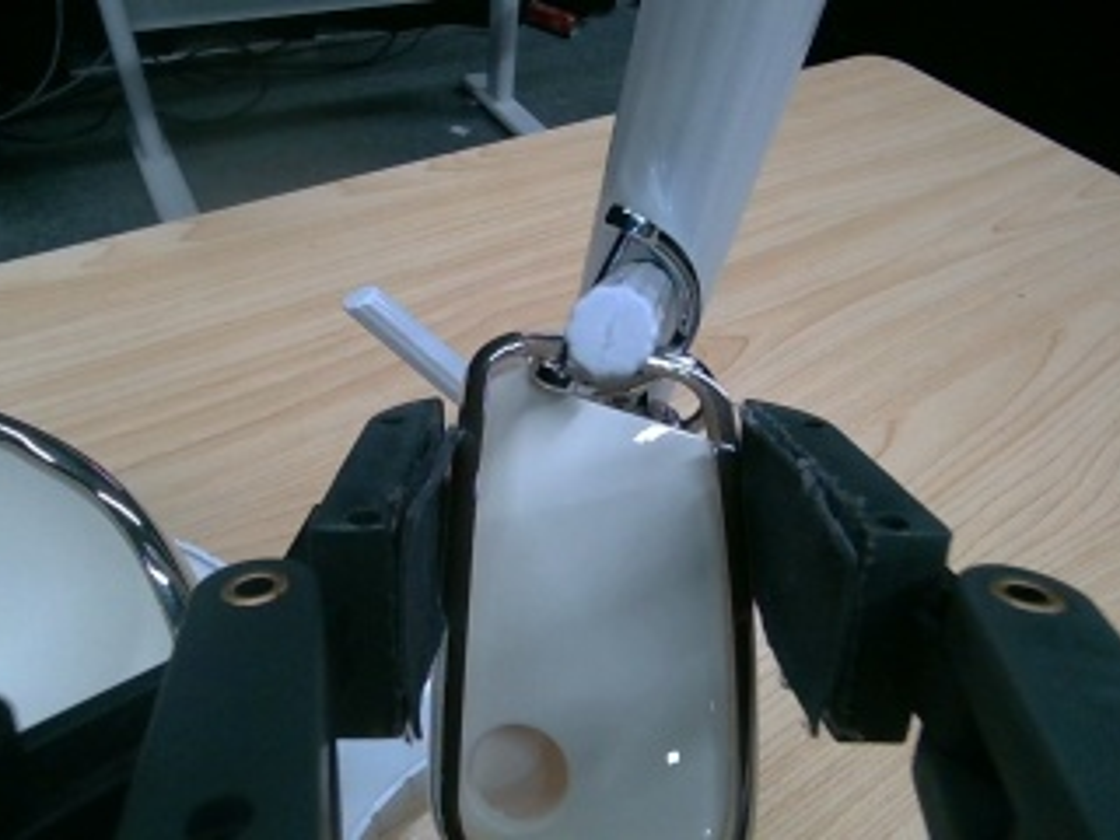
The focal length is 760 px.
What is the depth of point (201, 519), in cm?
23.1
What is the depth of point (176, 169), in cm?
142.4
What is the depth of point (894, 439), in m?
0.278
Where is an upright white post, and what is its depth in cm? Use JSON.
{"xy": [705, 120], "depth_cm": 7.3}
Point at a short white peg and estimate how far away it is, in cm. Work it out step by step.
Pixel: (614, 327)
Edge pixels: (580, 363), (664, 278)
Size in pixels = √((664 − 580)² + (363 − 278)²) = 120 px
True size ≈ 1.3 cm
Distance from the camera = focal length × true size / size in pixels = 760 × 1.3 / 120 = 8.2 cm
